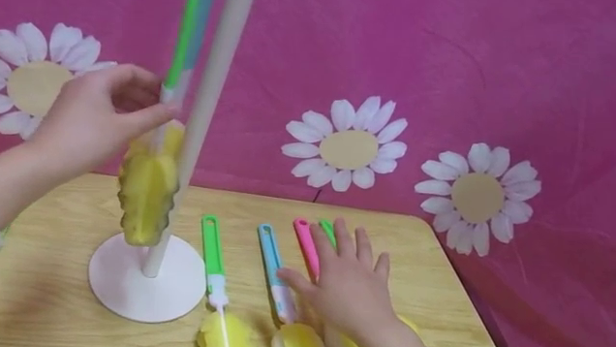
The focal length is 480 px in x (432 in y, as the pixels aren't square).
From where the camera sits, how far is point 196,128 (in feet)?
1.297

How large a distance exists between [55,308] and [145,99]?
0.918ft

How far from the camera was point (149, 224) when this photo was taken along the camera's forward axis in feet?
1.297

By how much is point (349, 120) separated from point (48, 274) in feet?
1.356

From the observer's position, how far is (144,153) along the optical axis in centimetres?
37.8

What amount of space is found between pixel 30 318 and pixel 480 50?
1.970ft

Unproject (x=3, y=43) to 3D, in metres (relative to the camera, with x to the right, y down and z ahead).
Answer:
(-0.313, -0.151, 0.456)

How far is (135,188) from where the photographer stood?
374 mm

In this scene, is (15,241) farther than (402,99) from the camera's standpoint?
No

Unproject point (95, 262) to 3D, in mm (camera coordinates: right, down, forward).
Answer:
(-242, 113, 524)

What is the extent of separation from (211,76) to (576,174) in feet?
1.506

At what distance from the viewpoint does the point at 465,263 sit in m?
0.744

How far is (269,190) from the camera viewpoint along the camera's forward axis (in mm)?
724

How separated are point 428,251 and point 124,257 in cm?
45.3

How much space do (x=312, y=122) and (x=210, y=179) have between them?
7.04 inches

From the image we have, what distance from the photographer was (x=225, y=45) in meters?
0.349

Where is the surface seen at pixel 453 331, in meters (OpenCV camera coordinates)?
(0.178, 0.220, 0.657)

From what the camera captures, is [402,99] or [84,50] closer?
[84,50]

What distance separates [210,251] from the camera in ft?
1.985

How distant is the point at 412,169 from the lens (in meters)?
0.754
